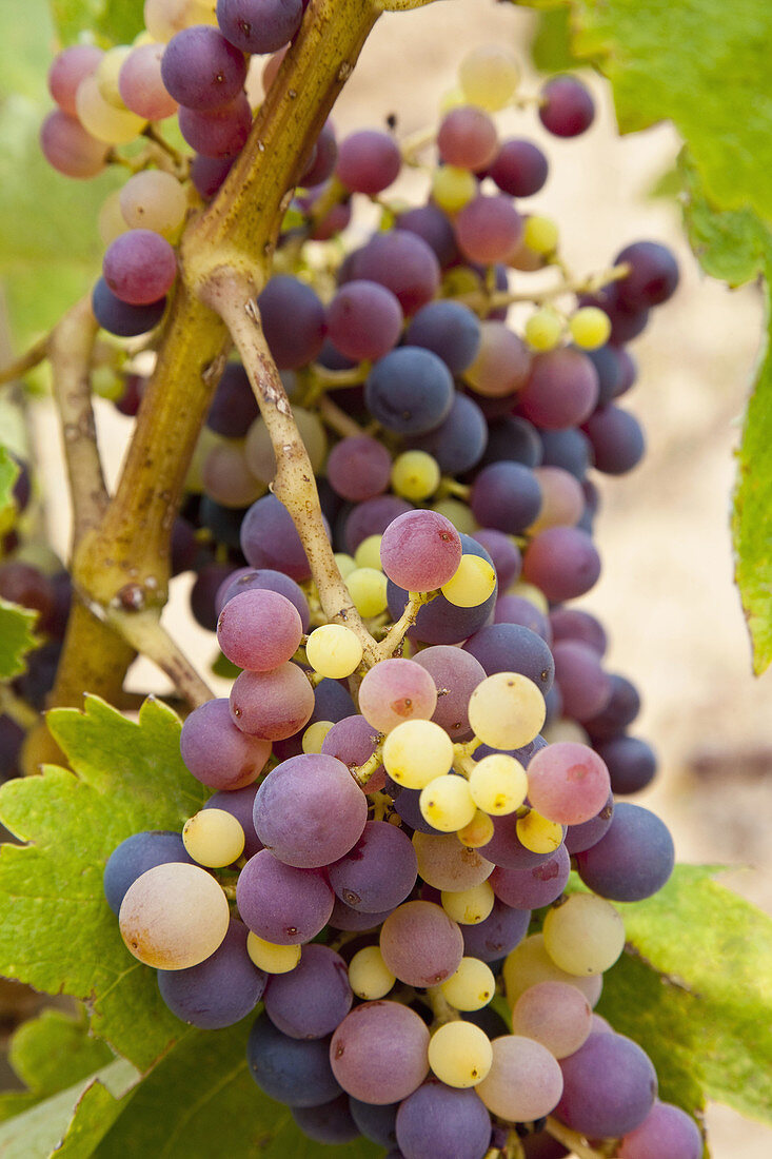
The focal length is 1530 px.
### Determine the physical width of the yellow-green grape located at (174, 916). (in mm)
14 millimeters.

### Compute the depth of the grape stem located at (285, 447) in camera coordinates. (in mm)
206 millimeters.

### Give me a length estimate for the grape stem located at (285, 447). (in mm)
57 millimeters.

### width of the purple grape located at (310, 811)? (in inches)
0.6 inches.

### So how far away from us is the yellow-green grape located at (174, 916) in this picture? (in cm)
19.5 centimeters.

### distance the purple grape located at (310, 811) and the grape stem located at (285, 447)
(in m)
0.051 meters.

